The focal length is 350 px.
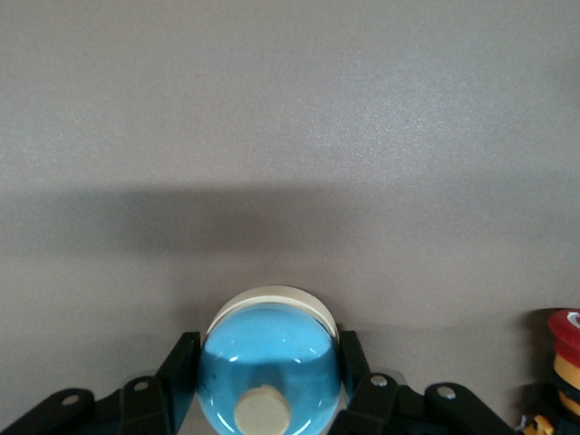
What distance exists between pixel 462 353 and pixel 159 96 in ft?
0.568

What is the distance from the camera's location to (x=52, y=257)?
155mm

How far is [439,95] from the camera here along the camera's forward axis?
0.472 ft

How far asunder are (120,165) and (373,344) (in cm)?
13.6

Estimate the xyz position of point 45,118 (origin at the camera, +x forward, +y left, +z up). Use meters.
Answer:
(0.148, 0.105, 0.043)

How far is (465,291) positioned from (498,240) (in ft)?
0.086

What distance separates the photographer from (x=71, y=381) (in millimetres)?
162

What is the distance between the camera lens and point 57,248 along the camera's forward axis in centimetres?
15.5

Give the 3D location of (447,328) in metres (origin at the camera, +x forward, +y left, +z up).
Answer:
(0.155, -0.069, -0.049)

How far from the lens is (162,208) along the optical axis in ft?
0.498

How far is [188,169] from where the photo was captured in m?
0.149

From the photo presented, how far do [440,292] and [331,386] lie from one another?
6.3 cm

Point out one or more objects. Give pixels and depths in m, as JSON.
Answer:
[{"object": "blue domed bell", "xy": [271, 349], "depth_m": 0.125}]

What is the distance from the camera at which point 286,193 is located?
15.0 cm

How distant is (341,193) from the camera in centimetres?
14.9
